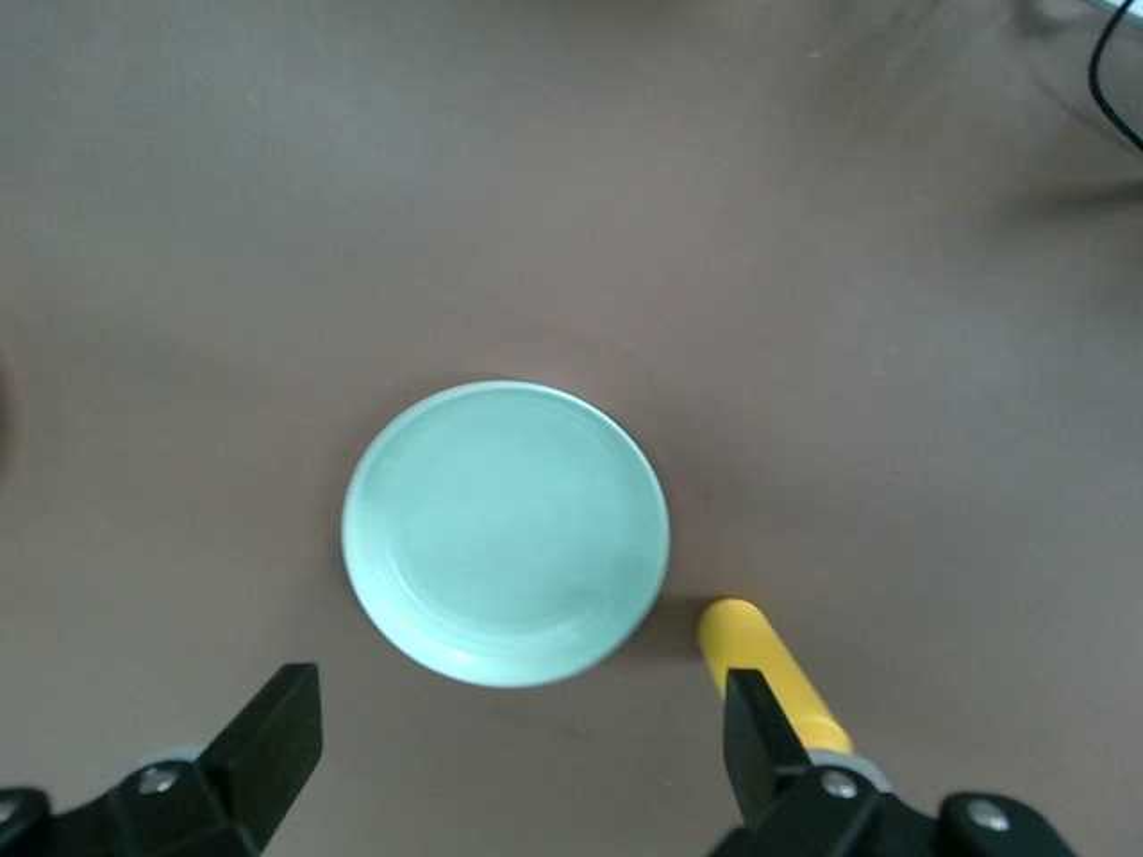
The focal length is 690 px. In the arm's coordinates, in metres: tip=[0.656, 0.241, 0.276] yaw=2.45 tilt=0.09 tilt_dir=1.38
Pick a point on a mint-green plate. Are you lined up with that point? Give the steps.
Mint-green plate: pixel (506, 534)
Going straight down, the gripper lands at: (535, 441)
Offset right in the image: about -0.019 m
Offset up in the image: about -0.063 m
Image right, in the arm's axes = (cos(yaw), sin(yaw)) = (cos(2.45), sin(2.45)) = (-0.770, 0.638)
Image up, in the arm's axes = (-sin(yaw), cos(yaw)) = (-0.638, -0.770)
Move = offset right * image right + offset up * image up = -0.019 * (-0.770, 0.638) + (-0.063) * (-0.638, -0.770) = (0.055, 0.036) m
Target = tip + move = (0.656, 0.241) + (0.055, 0.036) = (0.711, 0.277) m
Distance to move = sqrt(0.055^2 + 0.036^2) = 0.066 m
Lined up (within 0.02 m)? 0.066 >= 0.02, so no
